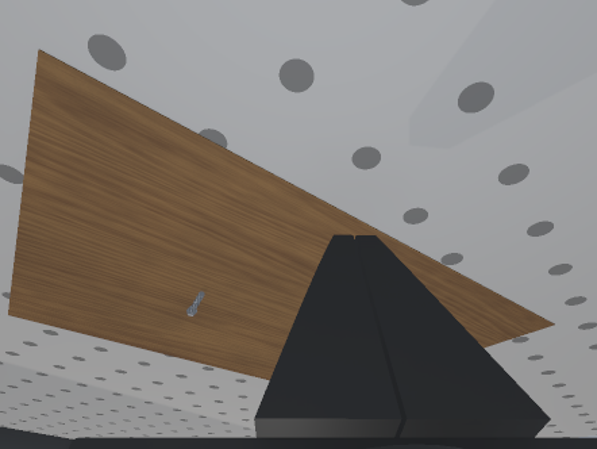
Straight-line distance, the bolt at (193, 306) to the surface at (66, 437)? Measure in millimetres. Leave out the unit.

722

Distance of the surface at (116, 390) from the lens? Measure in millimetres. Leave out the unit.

436

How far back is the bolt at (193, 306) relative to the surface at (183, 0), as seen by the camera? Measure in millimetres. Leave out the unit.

140

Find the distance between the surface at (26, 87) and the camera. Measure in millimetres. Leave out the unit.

129

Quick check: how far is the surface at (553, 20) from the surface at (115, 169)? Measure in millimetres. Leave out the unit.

169

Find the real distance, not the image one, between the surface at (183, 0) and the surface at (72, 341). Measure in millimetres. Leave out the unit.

321

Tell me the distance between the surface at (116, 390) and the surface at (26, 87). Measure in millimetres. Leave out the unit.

414

